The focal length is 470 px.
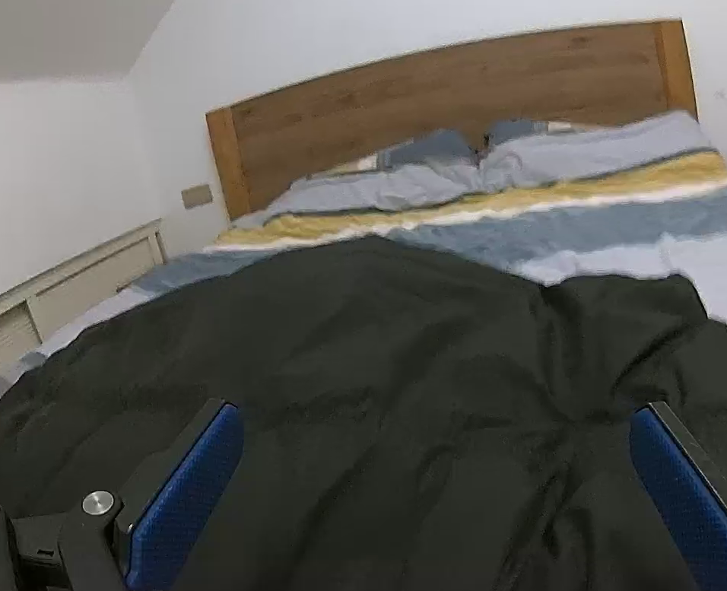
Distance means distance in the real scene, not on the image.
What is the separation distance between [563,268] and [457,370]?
486 mm

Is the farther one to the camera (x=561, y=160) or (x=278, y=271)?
(x=561, y=160)

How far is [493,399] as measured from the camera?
0.670 ft

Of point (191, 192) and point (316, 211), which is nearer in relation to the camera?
point (316, 211)

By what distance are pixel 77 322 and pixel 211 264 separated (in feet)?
1.314

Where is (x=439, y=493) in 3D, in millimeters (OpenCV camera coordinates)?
(24, 69, 150)

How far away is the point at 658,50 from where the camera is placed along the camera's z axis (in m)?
1.216

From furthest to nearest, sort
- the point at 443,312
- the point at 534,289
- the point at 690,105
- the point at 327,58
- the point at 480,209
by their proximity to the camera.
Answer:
the point at 327,58
the point at 690,105
the point at 480,209
the point at 534,289
the point at 443,312

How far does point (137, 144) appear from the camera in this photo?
1.949m

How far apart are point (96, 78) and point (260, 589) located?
7.219 ft

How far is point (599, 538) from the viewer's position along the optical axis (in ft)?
0.387

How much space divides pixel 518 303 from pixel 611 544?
181 mm

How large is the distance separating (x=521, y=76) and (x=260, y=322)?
1492mm

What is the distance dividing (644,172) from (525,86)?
57.6cm

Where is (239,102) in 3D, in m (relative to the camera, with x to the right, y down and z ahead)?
(-0.523, -0.761, 1.725)

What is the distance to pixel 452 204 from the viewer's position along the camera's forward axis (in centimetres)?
121.8

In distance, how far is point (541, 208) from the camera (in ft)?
3.244

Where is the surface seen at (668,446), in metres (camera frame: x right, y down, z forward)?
(0.063, 0.034, 0.081)

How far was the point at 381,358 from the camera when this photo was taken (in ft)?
0.732

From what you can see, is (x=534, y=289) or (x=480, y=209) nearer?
(x=534, y=289)

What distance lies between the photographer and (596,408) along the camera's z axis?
204mm

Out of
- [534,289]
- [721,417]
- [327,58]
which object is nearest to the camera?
[721,417]

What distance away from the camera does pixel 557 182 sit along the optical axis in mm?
1158
